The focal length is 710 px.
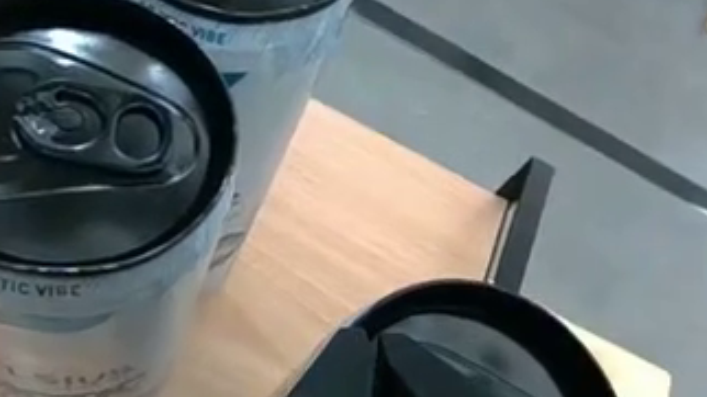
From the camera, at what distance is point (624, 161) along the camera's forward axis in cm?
179.2

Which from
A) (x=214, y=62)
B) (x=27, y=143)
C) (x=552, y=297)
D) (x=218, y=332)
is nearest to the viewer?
(x=27, y=143)

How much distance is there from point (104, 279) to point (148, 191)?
0.02 metres

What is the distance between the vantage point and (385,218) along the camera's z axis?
1.018ft

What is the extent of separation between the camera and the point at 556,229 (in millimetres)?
1633

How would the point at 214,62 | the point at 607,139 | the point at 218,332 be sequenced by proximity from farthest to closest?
the point at 607,139, the point at 218,332, the point at 214,62

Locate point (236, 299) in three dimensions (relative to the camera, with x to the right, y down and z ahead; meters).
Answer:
(-0.045, 0.039, 0.272)

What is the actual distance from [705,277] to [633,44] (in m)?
0.67

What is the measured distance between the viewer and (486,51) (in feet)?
5.96

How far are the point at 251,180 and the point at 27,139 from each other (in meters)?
0.09

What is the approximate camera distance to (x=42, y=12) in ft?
0.40

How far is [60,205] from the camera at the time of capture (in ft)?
0.35

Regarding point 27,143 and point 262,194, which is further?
point 262,194

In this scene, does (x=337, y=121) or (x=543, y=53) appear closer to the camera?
(x=337, y=121)

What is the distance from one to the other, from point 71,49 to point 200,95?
0.074ft

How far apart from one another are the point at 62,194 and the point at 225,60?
44 millimetres

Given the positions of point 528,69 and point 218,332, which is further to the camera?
point 528,69

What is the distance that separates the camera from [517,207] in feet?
0.99

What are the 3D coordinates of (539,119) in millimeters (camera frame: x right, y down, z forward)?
(447, -189, 1768)

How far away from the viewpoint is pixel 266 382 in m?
0.26

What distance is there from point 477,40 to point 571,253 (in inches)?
22.97

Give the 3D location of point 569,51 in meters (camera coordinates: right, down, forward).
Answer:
(0.559, -0.379, 1.909)

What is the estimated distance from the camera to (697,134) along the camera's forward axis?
6.288 ft
